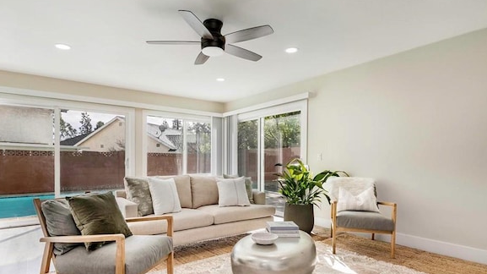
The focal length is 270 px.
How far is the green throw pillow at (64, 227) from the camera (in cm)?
195.7
